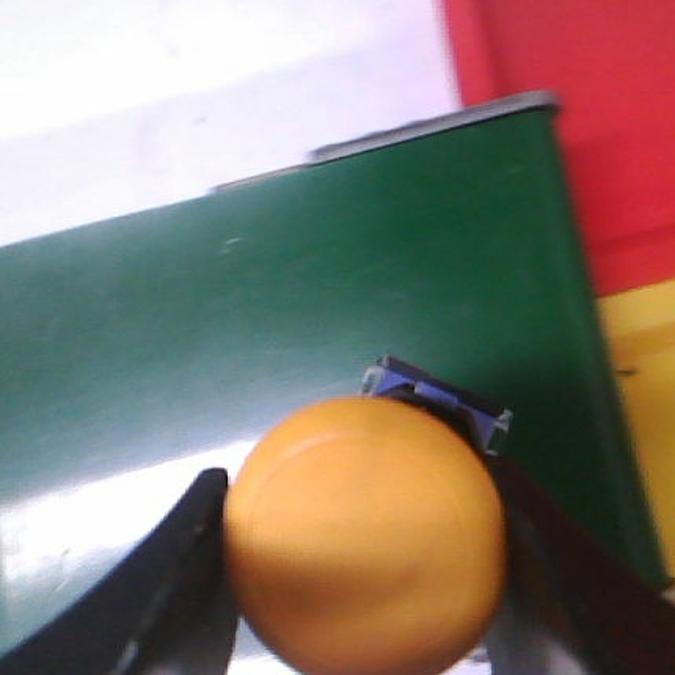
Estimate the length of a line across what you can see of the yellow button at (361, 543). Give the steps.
Real size ≈ 3.3 cm
Endpoints: (226, 543), (504, 543)
Apparent size = 504 - 226 = 278 px
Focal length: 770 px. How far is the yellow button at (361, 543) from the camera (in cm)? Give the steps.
Distance from the camera = focal length * real size / apparent size = 770 * 3.3 / 278 = 9.1 cm
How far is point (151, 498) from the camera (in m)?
0.232
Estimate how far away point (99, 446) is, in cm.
23.6
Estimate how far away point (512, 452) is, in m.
0.223
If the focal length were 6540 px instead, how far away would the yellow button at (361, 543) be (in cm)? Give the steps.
Distance from the camera = focal length * real size / apparent size = 6540 * 3.3 / 278 = 77.6 cm
